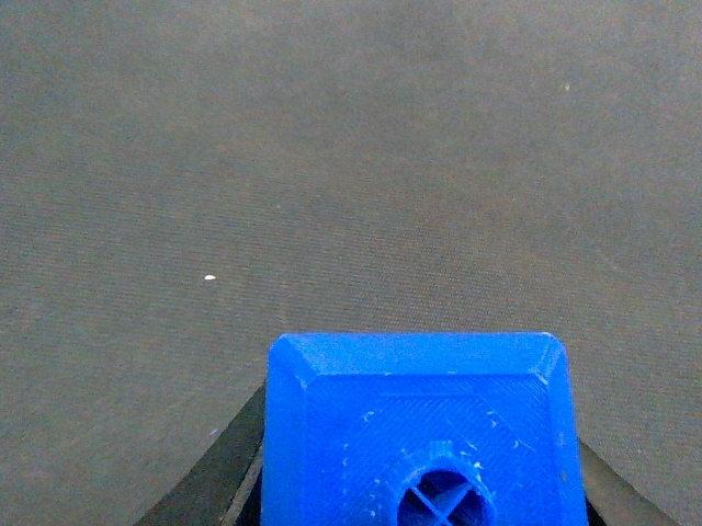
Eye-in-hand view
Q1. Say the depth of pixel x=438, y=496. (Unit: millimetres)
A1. roughly 58 millimetres

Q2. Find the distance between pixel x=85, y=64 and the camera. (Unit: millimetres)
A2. roughly 304 millimetres

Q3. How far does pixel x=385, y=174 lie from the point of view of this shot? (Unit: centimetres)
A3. roughly 27.8 centimetres

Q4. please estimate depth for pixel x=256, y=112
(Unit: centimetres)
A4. roughly 29.5 centimetres

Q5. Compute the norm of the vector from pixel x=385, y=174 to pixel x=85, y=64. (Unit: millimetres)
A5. roughly 224 millimetres

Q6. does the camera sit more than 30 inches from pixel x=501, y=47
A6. nope

